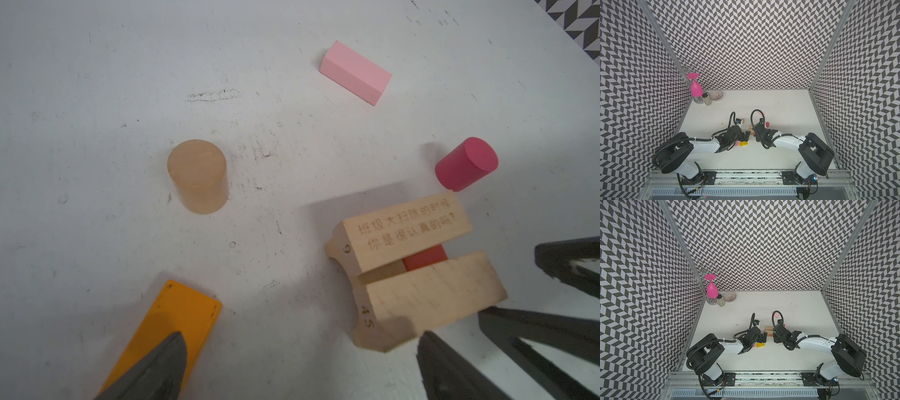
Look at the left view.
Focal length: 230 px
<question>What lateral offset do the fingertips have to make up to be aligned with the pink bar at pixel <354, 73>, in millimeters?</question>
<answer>right 56</answer>
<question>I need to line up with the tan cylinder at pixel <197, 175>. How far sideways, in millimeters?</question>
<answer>left 49</answer>
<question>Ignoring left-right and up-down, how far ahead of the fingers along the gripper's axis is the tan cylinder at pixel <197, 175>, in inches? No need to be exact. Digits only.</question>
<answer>2</answer>
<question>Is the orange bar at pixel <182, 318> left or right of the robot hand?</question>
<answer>left</answer>
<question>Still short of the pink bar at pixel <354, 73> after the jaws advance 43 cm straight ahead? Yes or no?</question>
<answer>no</answer>
